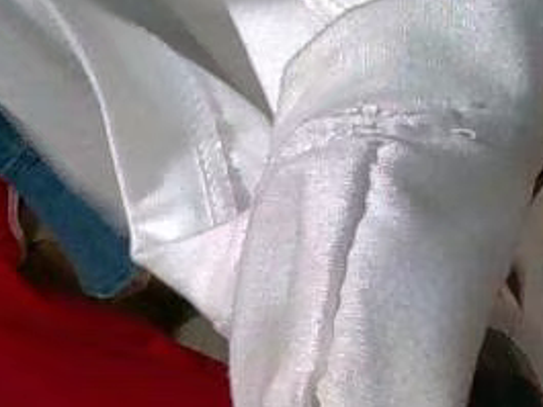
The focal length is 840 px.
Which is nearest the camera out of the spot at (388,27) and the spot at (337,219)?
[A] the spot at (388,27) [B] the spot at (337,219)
[B] the spot at (337,219)
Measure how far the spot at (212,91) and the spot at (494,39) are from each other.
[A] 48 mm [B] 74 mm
[B] 74 mm
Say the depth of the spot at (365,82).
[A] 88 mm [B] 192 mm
[A] 88 mm
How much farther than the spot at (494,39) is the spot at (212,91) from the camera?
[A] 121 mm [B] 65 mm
[B] 65 mm
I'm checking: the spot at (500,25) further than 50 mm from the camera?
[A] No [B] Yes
[B] Yes
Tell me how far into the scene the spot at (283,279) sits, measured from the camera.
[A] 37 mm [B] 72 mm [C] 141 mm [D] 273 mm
[B] 72 mm
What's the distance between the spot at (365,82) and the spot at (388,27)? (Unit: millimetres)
10 mm
